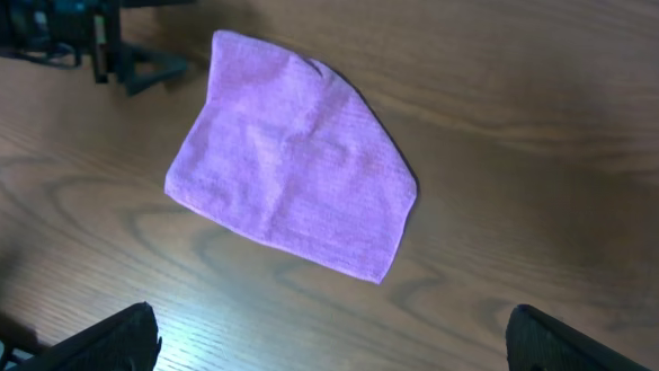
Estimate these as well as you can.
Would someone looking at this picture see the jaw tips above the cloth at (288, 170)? No.
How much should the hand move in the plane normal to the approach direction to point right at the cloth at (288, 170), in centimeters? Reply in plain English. The in-plane displacement from the gripper axis to the cloth at (288, 170) amounts to 4.7 cm left and 7.9 cm down.
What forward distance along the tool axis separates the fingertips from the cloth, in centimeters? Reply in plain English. The approach-axis offset between the TCP and the cloth is 33.7 cm.
